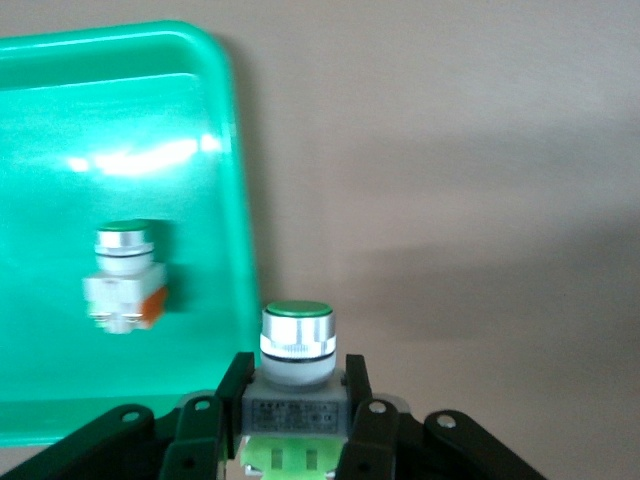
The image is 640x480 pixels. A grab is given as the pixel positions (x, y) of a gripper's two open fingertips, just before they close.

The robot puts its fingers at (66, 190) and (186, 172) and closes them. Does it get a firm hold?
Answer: No

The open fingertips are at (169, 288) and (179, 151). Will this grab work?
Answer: No

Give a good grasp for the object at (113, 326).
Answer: [[98, 267], [182, 268]]

